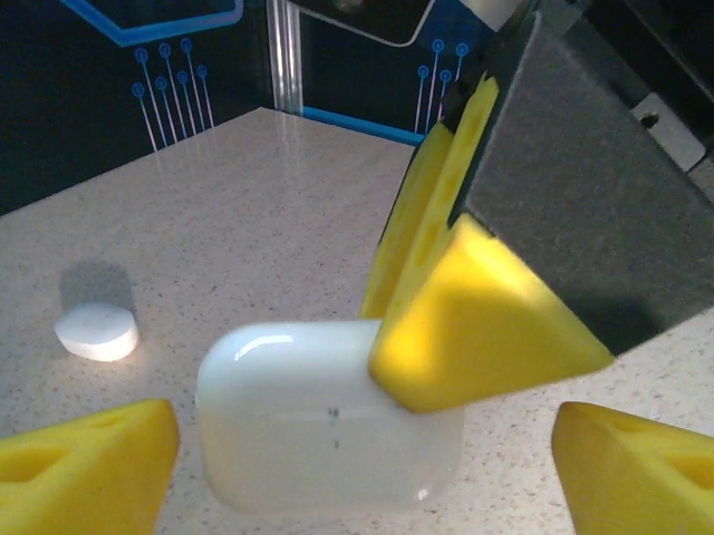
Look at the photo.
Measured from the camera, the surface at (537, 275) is 66 mm away.
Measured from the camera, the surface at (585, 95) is 67 mm away.
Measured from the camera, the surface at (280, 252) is 442 mm away.
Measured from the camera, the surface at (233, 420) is 84 mm away.
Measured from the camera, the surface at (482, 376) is 75 mm away.
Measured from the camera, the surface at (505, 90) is 67 mm away.
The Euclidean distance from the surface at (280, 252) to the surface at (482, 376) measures 382 mm.
